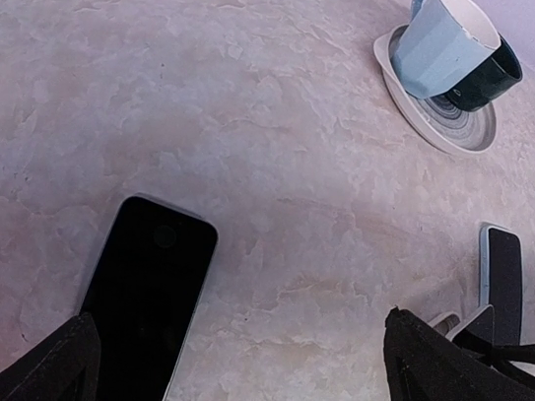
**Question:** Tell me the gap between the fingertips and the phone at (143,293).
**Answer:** approx. 13.6 cm

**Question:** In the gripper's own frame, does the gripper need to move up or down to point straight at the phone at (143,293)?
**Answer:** down

